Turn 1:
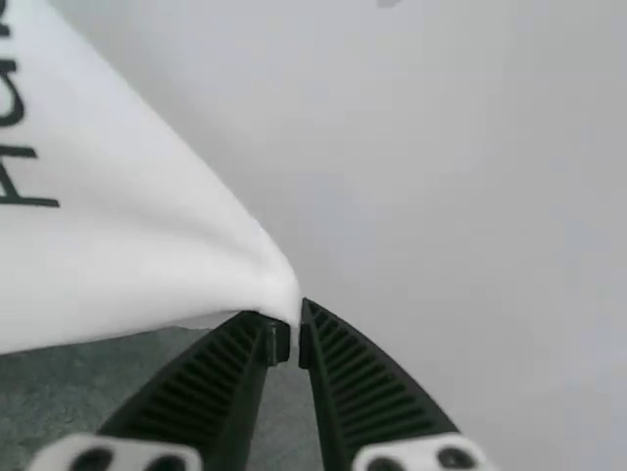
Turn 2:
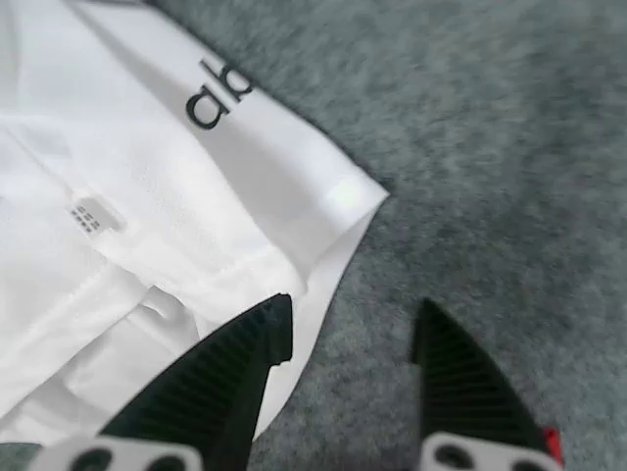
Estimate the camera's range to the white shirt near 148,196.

approximately 169 millimetres

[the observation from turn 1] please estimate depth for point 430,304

approximately 532 millimetres

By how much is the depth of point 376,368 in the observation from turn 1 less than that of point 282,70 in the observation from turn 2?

69 millimetres

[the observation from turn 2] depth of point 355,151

approximately 182 millimetres

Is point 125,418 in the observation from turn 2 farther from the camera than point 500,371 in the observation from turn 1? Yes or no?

no

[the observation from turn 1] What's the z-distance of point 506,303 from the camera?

approximately 515 millimetres

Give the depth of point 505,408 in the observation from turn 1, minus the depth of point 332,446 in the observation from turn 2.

392 millimetres

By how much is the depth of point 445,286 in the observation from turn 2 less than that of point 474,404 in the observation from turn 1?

427 millimetres

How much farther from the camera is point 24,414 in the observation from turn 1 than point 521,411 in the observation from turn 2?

248 millimetres

